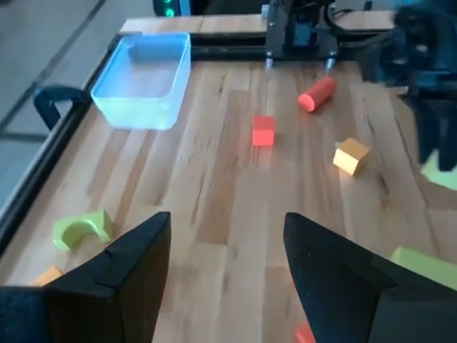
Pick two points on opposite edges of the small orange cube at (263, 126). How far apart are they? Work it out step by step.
Physical span ≈ 4.2 cm
Opposite edges: (263, 116), (263, 146)
Apparent span = 146 - 116 = 30 px
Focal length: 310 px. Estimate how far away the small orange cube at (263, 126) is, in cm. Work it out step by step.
Depth = focal length * physical span / apparent span = 310 * 4.2 / 30 = 43.4 cm
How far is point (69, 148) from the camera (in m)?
0.49
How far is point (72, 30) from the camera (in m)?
2.71
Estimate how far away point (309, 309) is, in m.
0.09
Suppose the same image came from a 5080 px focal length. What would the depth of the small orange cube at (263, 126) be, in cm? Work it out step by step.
Depth = focal length * physical span / apparent span = 5080 * 4.2 / 30 = 711.2 cm
